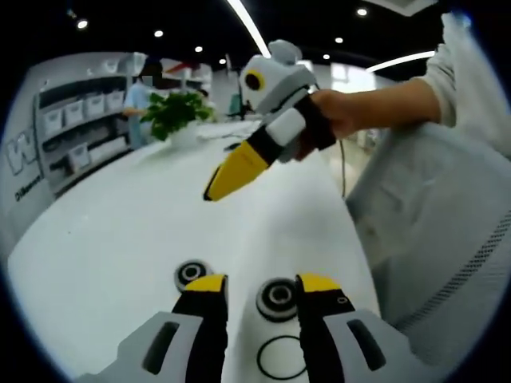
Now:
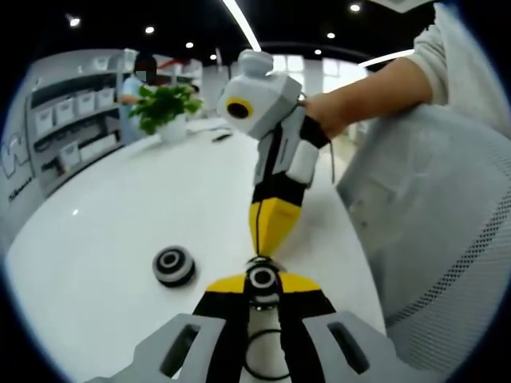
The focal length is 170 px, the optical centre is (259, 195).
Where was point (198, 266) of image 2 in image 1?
hidden
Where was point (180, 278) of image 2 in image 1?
hidden
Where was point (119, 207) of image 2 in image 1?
[133, 213]
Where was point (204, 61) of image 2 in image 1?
[213, 65]
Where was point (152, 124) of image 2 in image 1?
[163, 131]
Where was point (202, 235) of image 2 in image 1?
[218, 244]
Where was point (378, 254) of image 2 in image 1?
[384, 261]
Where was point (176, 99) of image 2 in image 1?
[188, 106]
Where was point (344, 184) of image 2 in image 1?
[355, 195]
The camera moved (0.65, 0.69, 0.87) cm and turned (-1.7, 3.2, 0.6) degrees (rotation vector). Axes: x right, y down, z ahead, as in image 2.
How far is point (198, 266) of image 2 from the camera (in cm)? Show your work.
In image 1: hidden, so can't triangulate
Estimated depth ~ 15.3 cm
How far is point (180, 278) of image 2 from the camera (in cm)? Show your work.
In image 1: hidden, so can't triangulate
Estimated depth ~ 12.5 cm
